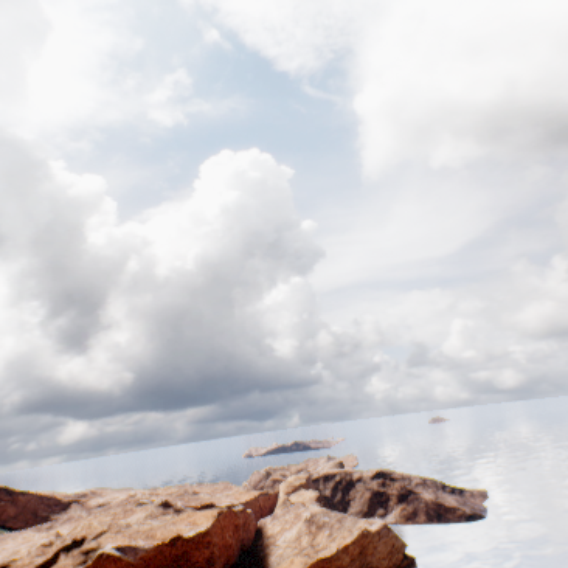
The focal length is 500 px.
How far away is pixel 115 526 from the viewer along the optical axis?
77.3 m

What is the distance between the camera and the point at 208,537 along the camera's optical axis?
75.2m

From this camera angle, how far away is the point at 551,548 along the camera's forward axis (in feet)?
280

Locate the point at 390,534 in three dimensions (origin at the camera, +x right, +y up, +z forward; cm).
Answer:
(1500, -3554, 7929)

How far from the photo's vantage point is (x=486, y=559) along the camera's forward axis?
8425 centimetres

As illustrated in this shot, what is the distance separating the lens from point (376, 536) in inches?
3084

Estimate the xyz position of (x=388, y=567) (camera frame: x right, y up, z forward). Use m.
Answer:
(14.46, -39.38, 78.34)

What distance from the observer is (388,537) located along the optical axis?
79.0 m

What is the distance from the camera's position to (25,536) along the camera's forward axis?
81532 millimetres

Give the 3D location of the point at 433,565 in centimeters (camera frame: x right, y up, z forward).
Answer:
(2239, -4202, 8434)

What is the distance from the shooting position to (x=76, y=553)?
218ft

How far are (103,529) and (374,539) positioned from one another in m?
38.9

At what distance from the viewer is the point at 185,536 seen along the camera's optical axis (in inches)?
2872
